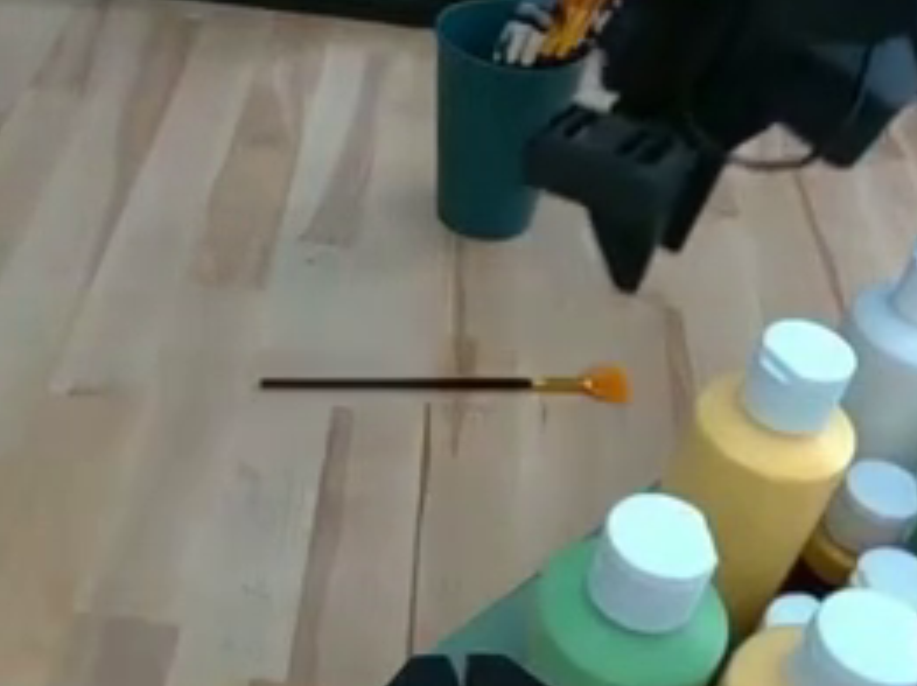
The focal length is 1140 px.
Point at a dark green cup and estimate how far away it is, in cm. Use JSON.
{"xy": [502, 103], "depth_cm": 56.3}
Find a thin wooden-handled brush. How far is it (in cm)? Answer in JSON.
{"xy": [596, 383], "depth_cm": 55.8}
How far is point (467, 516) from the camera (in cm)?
49.1
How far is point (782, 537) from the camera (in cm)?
34.7
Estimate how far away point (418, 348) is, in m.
0.564
